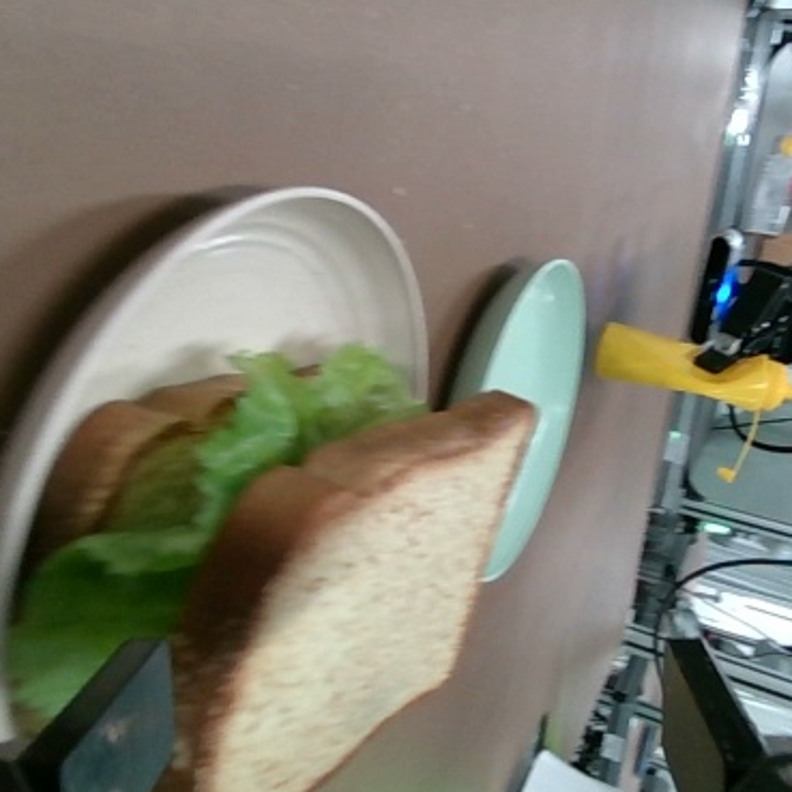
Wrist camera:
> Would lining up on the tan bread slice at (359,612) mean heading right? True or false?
false
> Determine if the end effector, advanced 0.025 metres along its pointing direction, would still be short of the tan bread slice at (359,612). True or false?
true
